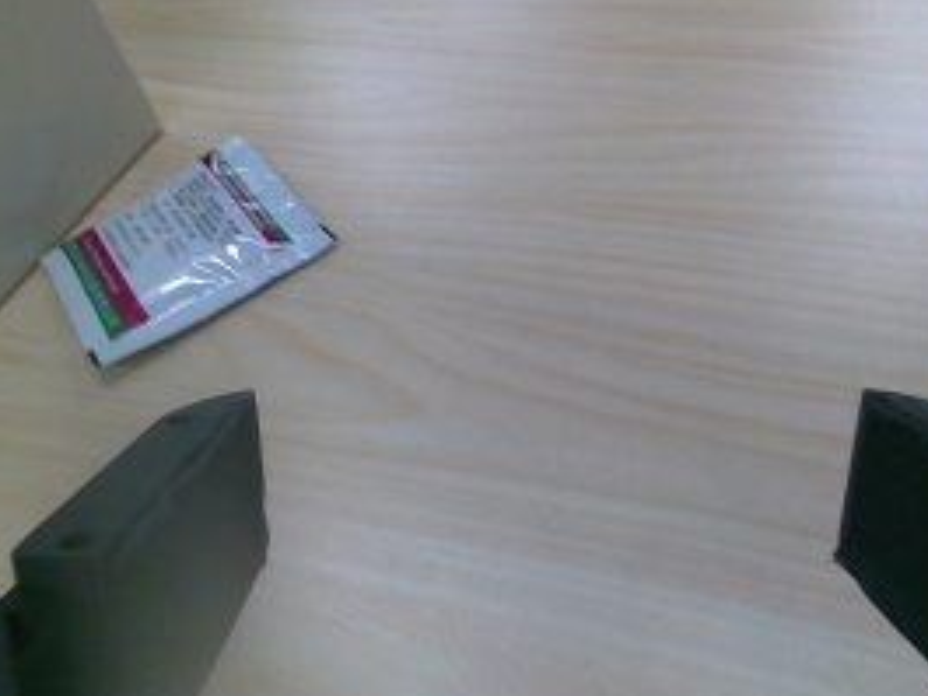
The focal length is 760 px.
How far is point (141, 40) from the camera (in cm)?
34.9
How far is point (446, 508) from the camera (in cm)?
19.2
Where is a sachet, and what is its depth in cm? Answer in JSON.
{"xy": [187, 250], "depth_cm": 24.9}
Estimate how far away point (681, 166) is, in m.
0.249
